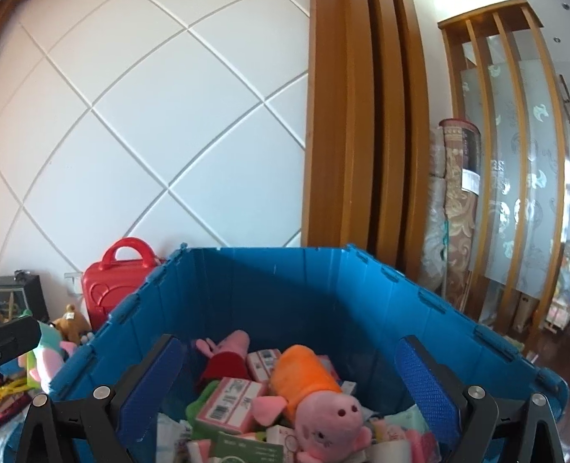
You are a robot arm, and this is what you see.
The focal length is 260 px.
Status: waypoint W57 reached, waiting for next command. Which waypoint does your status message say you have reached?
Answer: Waypoint W57
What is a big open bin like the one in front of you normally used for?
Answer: It is normally used for storing or carrying things.
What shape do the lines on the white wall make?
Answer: The lines on the wall make diamond shapes.
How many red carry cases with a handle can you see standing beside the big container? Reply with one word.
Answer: One
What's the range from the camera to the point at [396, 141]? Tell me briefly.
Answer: The point at [396, 141] sits about 79.7 centimetres away.
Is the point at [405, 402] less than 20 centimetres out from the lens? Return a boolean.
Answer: false
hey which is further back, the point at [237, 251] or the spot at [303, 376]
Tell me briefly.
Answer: The point at [237, 251], I'd say.
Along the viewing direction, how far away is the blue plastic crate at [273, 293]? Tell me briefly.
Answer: Somewhere near 59.3 centimetres.
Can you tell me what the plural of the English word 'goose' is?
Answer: The plural of 'goose' is 'geese'.
